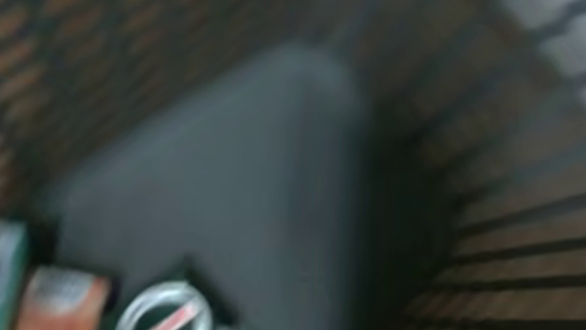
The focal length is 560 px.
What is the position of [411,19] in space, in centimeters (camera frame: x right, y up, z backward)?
(8.5, 10.4, -40.0)

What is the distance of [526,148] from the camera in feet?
1.253

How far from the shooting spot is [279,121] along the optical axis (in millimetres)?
470

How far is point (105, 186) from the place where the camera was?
41.8cm

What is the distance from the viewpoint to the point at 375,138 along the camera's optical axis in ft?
1.598

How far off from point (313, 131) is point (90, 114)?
0.190 metres

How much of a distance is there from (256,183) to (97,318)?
157 millimetres

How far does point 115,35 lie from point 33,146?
93mm

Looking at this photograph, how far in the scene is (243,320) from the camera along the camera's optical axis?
413 mm

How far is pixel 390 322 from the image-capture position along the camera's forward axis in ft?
1.439

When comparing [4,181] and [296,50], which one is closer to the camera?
[4,181]

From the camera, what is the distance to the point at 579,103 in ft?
1.083

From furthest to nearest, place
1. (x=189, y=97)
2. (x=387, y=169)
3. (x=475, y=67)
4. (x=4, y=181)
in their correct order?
(x=387, y=169) → (x=189, y=97) → (x=475, y=67) → (x=4, y=181)

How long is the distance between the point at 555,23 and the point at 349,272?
0.236m

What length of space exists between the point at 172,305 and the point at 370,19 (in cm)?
25.5

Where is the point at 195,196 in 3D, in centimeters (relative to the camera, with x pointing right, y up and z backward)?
(-7.6, -2.5, -43.3)

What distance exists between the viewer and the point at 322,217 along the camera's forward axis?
1.491 feet

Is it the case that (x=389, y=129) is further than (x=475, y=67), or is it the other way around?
(x=389, y=129)

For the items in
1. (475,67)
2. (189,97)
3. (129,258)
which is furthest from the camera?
(189,97)

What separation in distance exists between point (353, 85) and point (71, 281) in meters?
0.276

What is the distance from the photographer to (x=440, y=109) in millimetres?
429

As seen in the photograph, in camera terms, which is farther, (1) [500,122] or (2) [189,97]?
(2) [189,97]

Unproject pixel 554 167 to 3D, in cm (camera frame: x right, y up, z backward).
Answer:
(17.3, -0.2, -36.7)
